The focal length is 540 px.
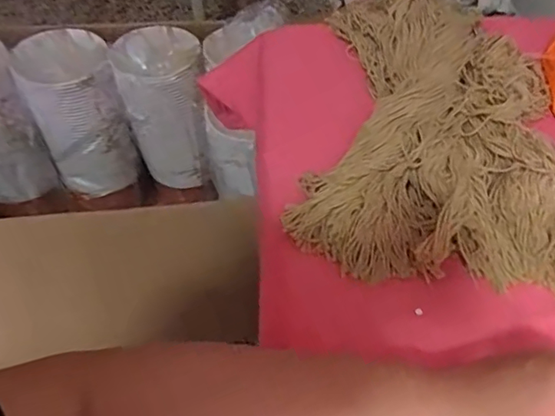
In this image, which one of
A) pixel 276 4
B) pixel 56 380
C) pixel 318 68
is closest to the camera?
pixel 56 380

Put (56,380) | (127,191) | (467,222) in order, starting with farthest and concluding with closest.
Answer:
(127,191) → (467,222) → (56,380)

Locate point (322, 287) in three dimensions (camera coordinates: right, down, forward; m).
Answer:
(0.034, 0.058, 0.401)

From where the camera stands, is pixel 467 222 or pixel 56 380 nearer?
pixel 56 380

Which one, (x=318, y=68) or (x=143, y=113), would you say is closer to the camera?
(x=318, y=68)

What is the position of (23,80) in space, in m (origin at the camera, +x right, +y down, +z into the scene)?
(-0.445, -0.231, 1.057)

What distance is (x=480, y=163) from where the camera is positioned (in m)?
0.418

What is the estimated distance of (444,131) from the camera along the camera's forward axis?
0.414 m

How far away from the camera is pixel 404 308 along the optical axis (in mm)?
383

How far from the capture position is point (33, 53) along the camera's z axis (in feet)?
3.636

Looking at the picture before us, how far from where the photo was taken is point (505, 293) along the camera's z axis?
1.260 ft

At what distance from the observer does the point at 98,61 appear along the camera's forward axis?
1.077m

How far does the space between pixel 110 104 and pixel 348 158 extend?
0.772 meters

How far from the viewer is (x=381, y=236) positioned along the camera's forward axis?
1.317ft

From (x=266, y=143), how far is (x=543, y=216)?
345mm

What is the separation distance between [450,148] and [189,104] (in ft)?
2.531

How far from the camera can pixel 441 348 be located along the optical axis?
14.35 inches

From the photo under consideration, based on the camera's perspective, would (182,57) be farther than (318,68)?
Yes

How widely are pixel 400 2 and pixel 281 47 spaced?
0.147m

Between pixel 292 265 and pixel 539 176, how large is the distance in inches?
8.29

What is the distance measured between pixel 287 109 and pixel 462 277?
1.028 feet

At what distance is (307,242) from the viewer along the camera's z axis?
417 millimetres

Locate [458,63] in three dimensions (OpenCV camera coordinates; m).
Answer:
(0.162, -0.130, 0.463)
